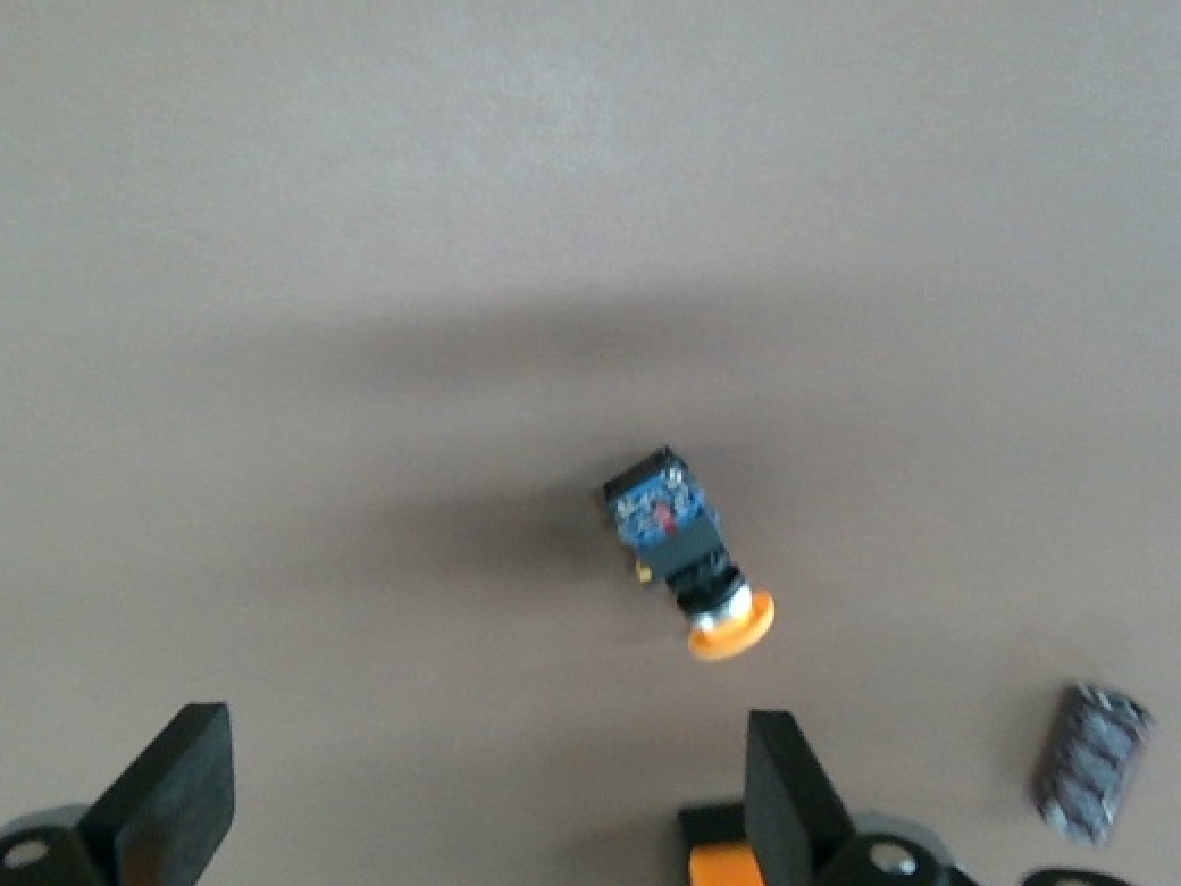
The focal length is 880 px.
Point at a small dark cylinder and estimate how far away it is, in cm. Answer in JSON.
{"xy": [1093, 764], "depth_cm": 37.6}
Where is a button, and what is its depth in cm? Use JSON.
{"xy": [687, 550], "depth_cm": 34.4}
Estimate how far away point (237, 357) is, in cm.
35.4
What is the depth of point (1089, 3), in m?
0.34
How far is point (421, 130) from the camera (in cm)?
33.8
